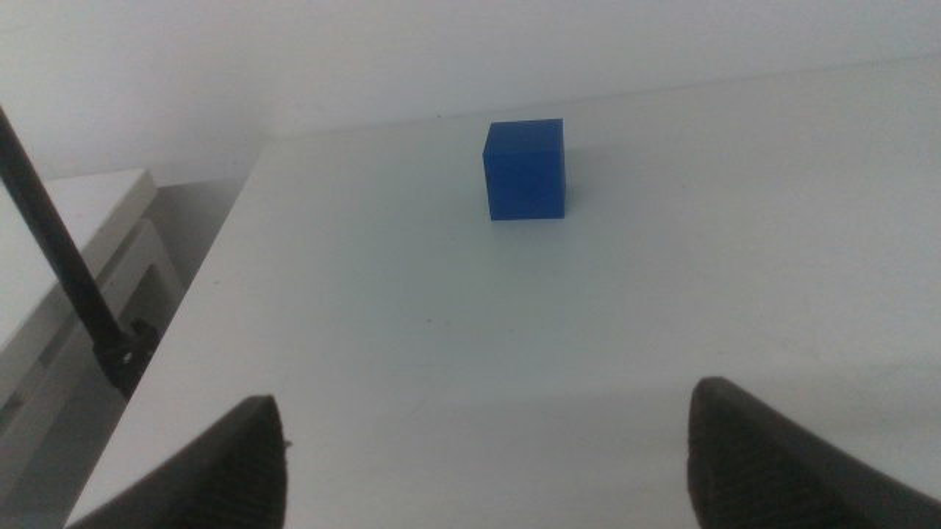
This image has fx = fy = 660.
The blue cube is approximately 1.9 inches in width.
The distance between the lens and the blue cube is 16.1 inches.
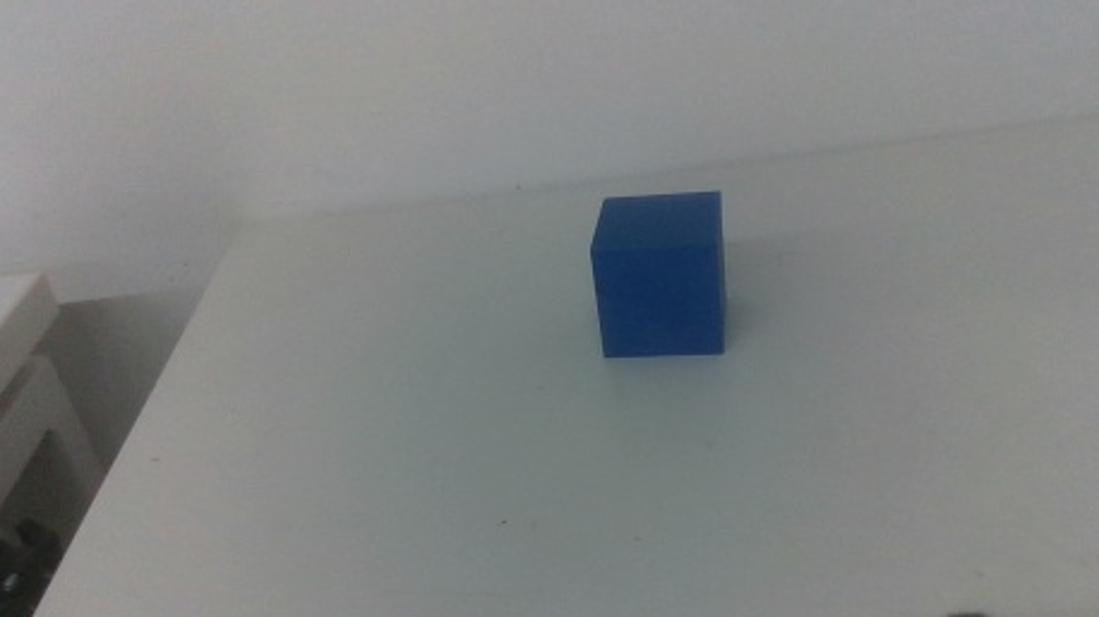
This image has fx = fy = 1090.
The distance between the lens and the blue cube is 16.1 inches.
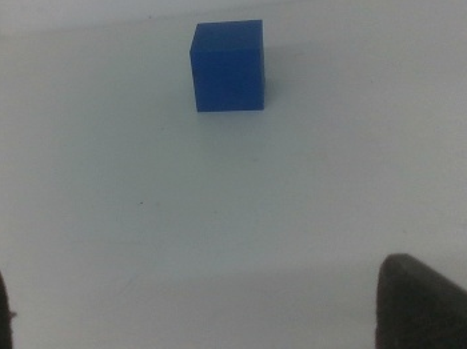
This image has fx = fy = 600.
The distance between the lens and the blue cube is 16.1 inches.
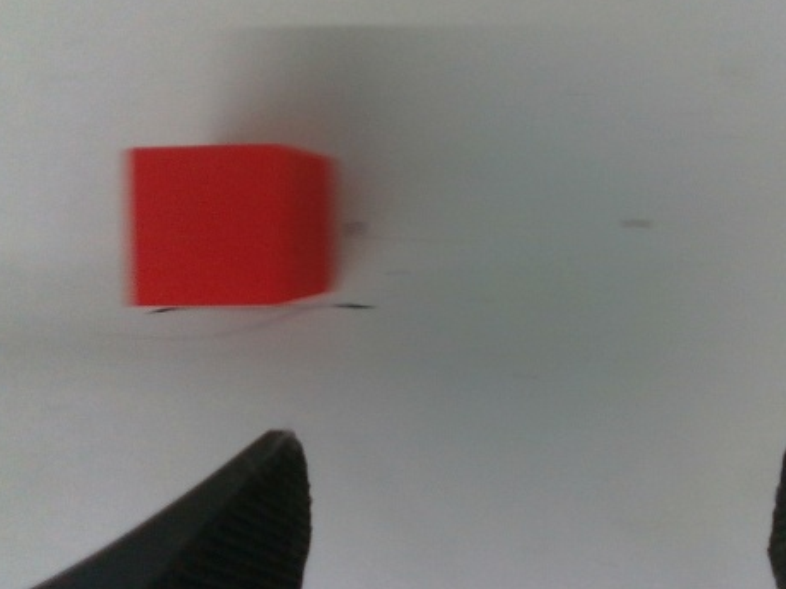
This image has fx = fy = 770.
The distance between the lens and the red cube is 9.2 inches.
